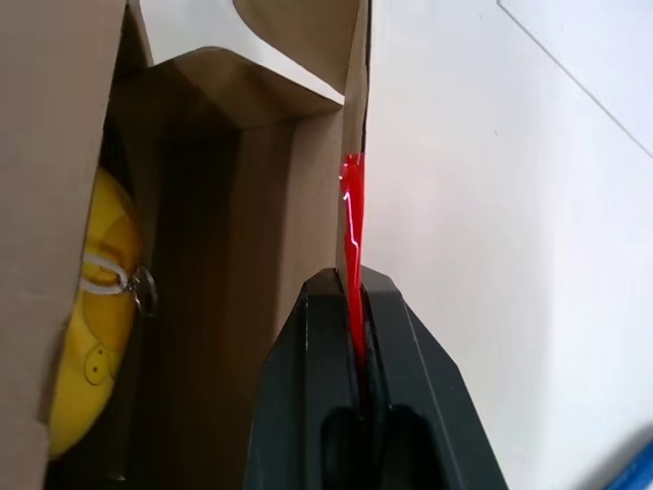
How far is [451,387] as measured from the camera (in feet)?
0.197

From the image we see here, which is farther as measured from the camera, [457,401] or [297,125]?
[297,125]

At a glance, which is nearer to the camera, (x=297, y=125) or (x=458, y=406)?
(x=458, y=406)

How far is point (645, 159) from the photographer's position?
0.270 meters

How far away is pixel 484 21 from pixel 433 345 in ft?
0.851

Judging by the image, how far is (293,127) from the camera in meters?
0.146

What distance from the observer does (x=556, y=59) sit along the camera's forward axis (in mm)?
264

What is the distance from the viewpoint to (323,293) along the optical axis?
0.072 m

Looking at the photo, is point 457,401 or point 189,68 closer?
point 457,401

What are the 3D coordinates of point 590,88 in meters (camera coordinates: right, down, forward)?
(0.183, -0.106, 0.268)

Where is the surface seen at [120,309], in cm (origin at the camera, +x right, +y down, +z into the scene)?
(-5.8, 1.9, 11.7)

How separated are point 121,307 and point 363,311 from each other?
8.1cm

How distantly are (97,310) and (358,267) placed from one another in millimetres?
78

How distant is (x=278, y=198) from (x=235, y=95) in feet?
0.123

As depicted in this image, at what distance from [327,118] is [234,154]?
0.126 ft

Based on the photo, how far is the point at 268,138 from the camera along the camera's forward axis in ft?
0.490

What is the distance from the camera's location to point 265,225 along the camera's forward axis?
0.143m

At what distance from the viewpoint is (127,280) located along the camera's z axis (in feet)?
0.385

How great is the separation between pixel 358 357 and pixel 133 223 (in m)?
0.089

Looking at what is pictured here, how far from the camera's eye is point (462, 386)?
0.061m

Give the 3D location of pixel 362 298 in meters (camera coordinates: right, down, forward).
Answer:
(0.008, 0.010, 0.072)
